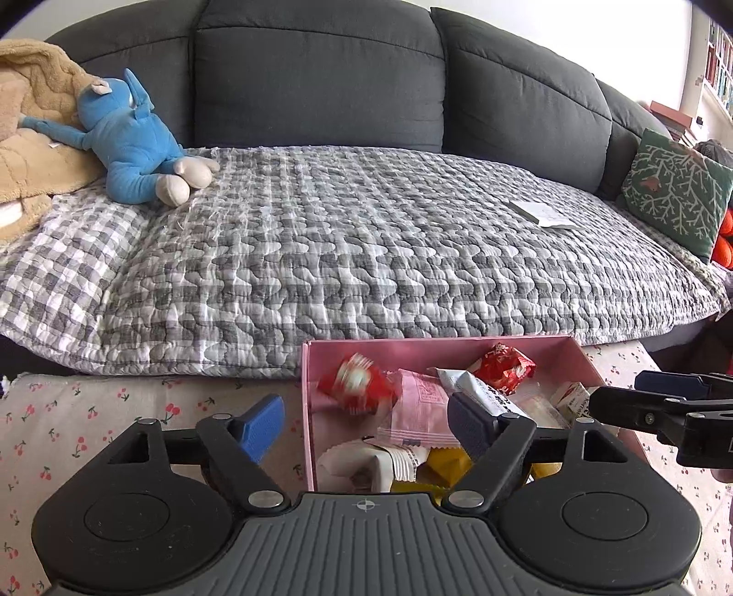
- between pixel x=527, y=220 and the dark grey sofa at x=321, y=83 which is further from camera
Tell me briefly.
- The dark grey sofa at x=321, y=83, I'd say.
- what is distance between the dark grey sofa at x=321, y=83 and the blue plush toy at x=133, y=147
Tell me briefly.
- Roughly 15.1in in a straight line.
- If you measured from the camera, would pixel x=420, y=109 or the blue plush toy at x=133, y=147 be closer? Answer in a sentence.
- It looks like the blue plush toy at x=133, y=147 is nearer.
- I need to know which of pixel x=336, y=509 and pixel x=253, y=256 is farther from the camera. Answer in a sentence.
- Pixel x=253, y=256, it's more distant.
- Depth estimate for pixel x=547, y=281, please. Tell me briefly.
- Maybe 13.2in.
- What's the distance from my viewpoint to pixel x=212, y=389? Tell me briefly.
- Around 9.8in.
